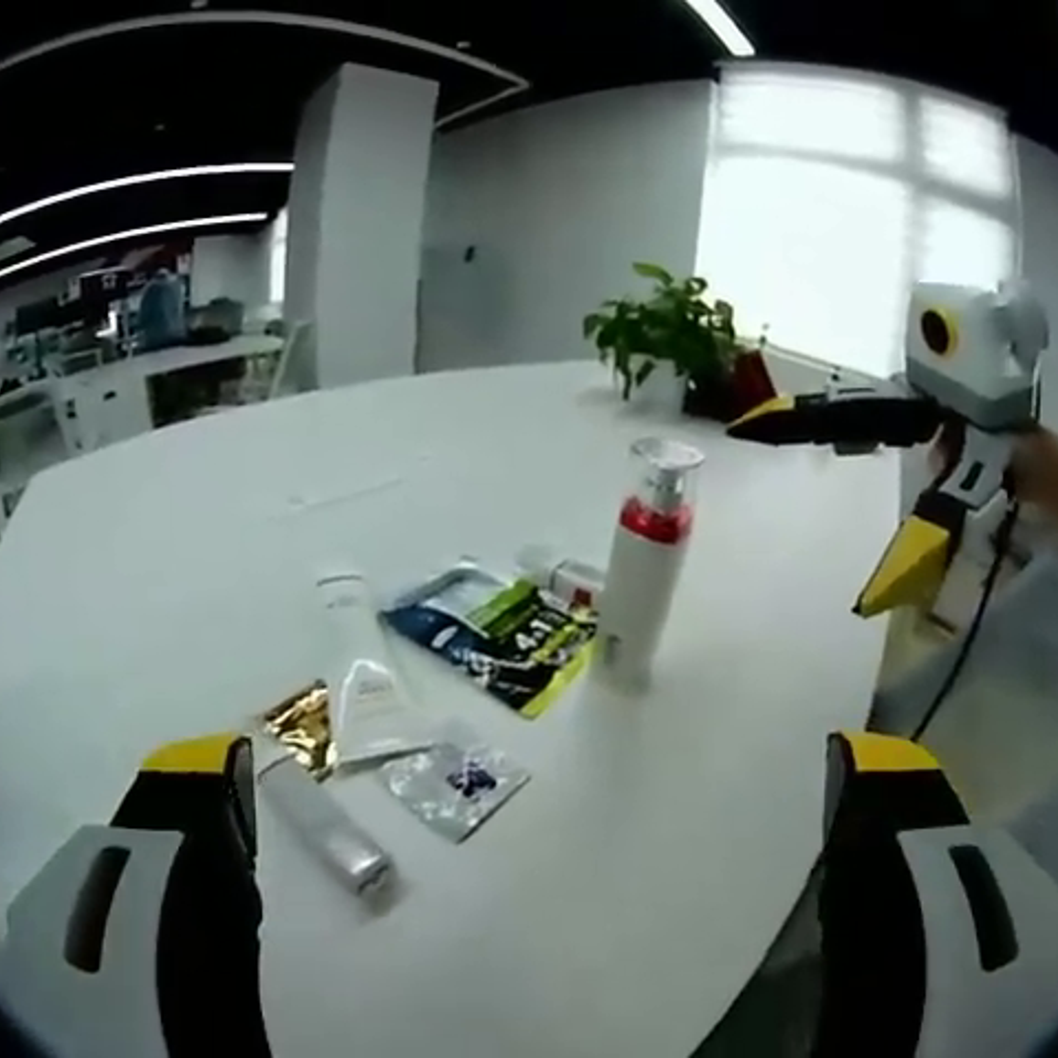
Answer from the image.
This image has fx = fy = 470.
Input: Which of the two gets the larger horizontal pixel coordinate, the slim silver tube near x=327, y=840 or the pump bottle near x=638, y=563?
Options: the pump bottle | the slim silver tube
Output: the pump bottle
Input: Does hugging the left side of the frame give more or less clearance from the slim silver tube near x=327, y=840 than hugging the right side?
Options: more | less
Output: less
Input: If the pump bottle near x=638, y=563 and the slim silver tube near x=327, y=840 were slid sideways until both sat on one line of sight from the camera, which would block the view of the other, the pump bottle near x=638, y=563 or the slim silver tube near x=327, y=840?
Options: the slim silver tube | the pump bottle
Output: the slim silver tube
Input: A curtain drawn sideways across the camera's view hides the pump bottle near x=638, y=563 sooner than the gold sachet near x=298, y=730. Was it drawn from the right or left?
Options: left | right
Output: right
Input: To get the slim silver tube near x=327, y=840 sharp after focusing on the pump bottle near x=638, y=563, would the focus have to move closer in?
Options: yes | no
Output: yes
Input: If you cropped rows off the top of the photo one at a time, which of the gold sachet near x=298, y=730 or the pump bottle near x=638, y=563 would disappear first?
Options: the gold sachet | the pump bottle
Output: the pump bottle
